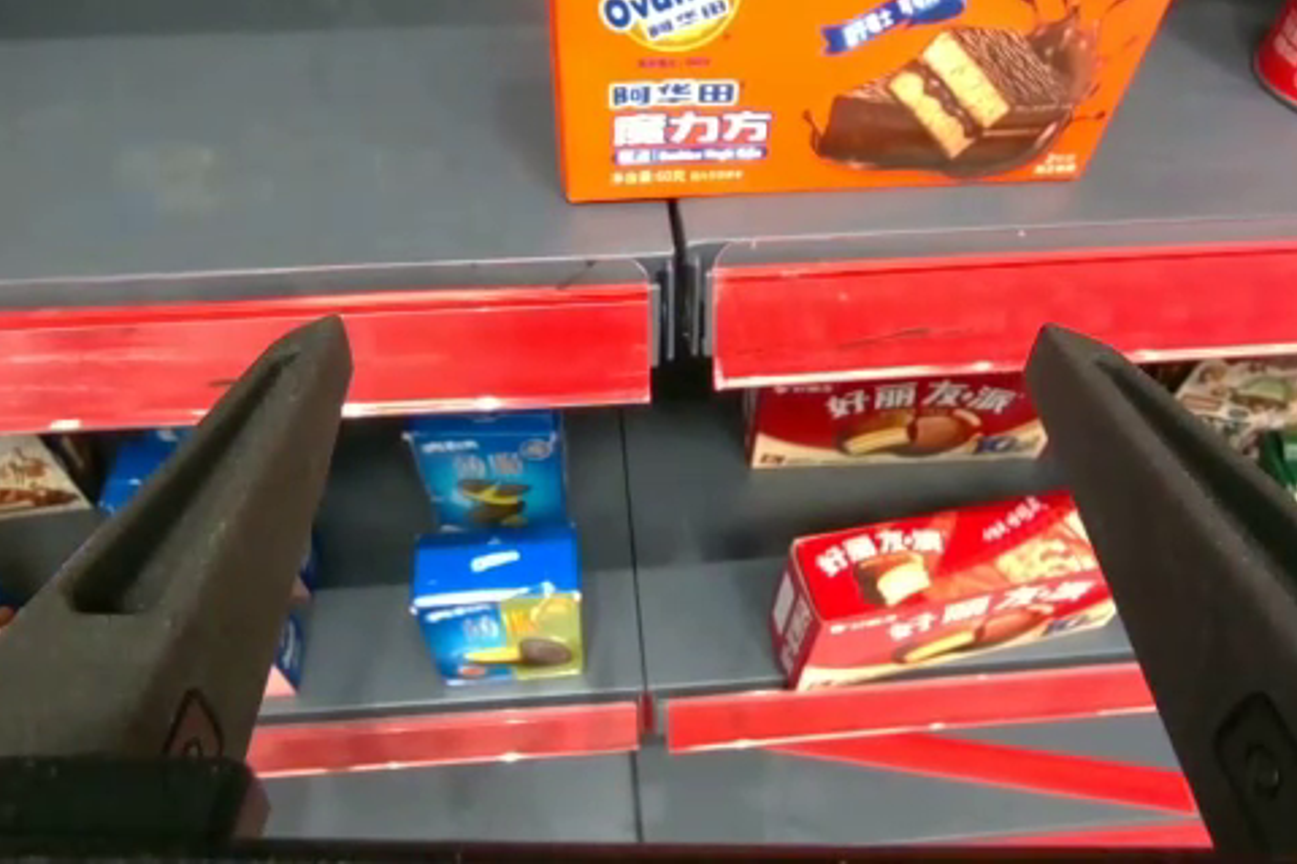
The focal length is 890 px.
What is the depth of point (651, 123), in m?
0.283
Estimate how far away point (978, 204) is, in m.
0.299
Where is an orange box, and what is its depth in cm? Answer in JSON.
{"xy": [881, 39], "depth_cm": 26.2}
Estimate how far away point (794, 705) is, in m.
0.571
